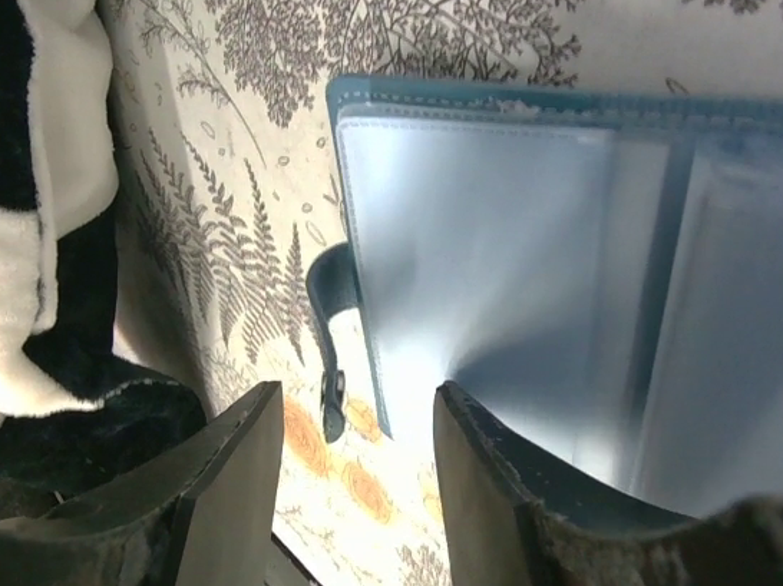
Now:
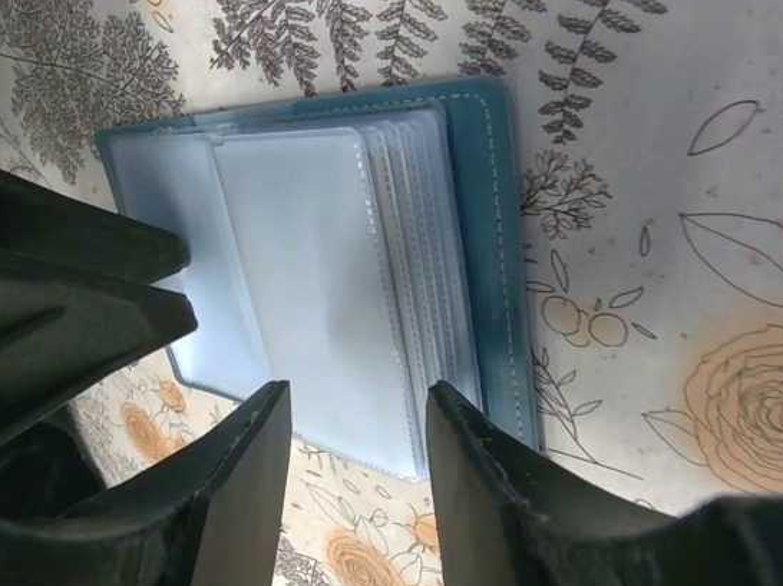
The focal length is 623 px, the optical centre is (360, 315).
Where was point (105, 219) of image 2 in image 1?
moved
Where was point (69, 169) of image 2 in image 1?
[282, 105]
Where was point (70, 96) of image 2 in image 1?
out of view
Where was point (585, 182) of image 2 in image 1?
out of view
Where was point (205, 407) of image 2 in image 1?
[416, 454]
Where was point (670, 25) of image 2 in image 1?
out of view
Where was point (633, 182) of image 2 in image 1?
out of view
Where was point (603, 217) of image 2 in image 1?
out of view
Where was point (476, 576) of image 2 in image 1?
on the gripper
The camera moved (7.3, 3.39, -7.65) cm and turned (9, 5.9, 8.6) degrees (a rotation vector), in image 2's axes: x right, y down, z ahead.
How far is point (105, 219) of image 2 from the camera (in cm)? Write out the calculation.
Same point in image 1: it moved, so can't triangulate
Depth ≈ 20.1 cm
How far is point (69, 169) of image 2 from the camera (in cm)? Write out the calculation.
Same point in image 1: (282, 105)
Lens distortion: small
With the camera's turn undone = (282, 105) rotated by (-9, -5.9, -8.6) degrees = (197, 224)
Shift in x = 197 − 69 = 128 px
Pixels from centre = 197 − 360 = -163 px
Depth = (focal length × move right − pixels from centre × move ahead) / shift = (623 × 7.3 − (-163) × (-7.65)) / 128 = (4547.9 − 1246.95) / 128 = 3300.95 / 128 = 25.8 cm
